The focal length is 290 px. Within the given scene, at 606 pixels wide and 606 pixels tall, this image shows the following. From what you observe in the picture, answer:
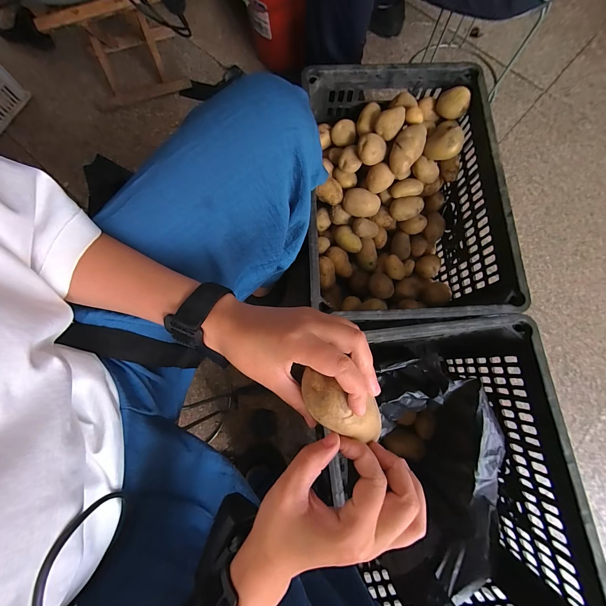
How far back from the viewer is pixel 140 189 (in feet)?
0.930

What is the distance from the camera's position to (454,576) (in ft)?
1.174

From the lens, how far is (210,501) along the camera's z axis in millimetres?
326

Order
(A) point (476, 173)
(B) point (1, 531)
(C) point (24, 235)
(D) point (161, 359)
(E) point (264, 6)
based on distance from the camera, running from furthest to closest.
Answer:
(E) point (264, 6) → (A) point (476, 173) → (D) point (161, 359) → (C) point (24, 235) → (B) point (1, 531)

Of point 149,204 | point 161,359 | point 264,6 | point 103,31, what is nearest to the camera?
point 149,204

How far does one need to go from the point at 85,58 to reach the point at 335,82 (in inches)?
31.87

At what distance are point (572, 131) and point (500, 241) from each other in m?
0.688

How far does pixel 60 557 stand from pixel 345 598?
0.862ft

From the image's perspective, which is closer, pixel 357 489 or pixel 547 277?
pixel 357 489

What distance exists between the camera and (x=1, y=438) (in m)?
0.170

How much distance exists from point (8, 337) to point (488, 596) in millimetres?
774

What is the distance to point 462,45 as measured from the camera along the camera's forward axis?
2.973 feet

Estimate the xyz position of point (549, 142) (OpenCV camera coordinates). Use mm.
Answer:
(713, -465, 838)

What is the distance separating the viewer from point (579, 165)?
0.823 metres

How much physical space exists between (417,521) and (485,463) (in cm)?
30.7

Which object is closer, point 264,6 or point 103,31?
point 264,6

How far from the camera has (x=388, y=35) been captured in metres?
0.908

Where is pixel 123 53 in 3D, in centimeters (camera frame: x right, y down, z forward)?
(-53.6, -74.7, 86.5)

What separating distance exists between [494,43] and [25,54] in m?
1.442

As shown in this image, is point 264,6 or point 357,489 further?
point 264,6

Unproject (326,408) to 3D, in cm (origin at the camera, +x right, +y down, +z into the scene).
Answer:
(1.7, 7.5, 20.7)

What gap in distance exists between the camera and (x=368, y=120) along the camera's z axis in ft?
1.895

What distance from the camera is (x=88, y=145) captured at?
835mm
